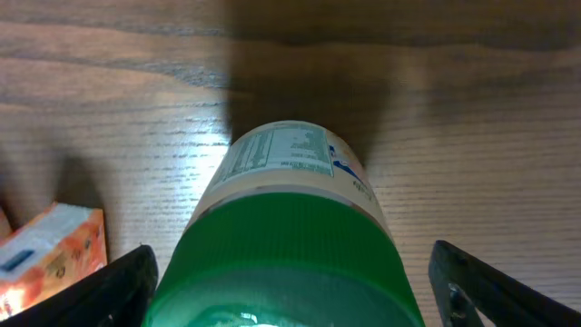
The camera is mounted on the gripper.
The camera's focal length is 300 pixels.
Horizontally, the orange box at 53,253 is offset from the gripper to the left.
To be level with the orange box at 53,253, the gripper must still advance 0.023 meters.
